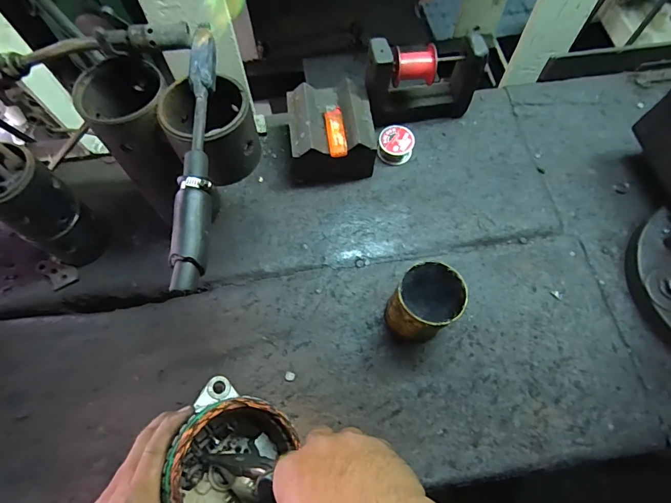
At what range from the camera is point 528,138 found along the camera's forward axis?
65.8 cm

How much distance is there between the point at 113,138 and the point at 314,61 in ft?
2.13

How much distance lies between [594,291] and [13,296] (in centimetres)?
80.3

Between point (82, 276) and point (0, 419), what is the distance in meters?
0.20

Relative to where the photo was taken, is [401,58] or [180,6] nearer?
[401,58]

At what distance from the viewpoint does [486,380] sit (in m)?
0.51

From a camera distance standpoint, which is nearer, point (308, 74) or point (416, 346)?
point (416, 346)

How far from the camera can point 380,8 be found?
197.7cm

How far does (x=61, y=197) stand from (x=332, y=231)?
1.128 ft

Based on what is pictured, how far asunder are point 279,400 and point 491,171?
1.526 ft

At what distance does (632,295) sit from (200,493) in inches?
23.11

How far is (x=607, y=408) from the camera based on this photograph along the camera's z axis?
482 millimetres

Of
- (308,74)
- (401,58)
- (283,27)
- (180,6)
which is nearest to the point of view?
(401,58)

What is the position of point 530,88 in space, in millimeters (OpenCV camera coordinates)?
(341, -284, 690)

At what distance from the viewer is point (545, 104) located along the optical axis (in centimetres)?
68.2

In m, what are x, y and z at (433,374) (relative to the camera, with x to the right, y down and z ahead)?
(0.127, 0.159, 0.512)

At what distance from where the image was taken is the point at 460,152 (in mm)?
639

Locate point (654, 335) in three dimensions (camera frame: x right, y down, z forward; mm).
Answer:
(411, 108, 510)

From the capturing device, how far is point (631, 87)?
69.8cm

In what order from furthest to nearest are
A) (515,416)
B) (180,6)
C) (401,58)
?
(180,6)
(401,58)
(515,416)

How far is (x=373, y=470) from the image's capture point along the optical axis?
0.26m

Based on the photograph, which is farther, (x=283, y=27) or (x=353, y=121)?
(x=283, y=27)

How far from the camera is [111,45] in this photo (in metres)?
0.38
